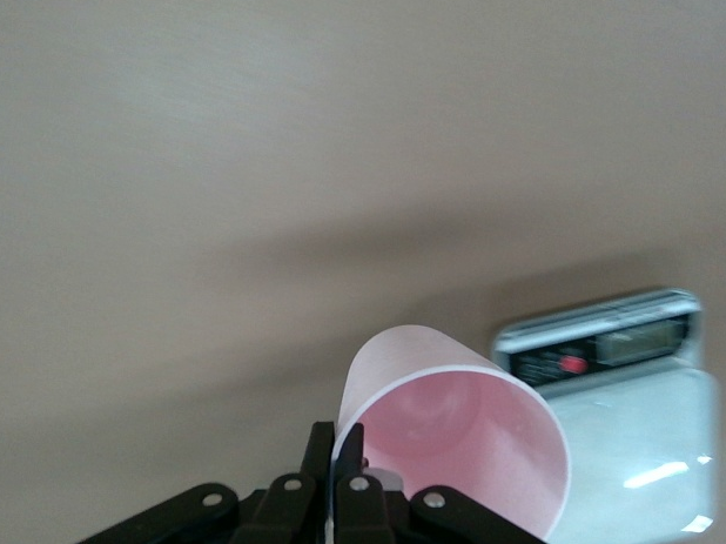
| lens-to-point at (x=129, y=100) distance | 26 centimetres |
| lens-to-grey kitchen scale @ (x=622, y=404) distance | 31 centimetres |
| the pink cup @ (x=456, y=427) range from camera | 21 centimetres |
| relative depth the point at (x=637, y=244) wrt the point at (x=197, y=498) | 21 centimetres |
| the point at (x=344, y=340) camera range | 31 centimetres |
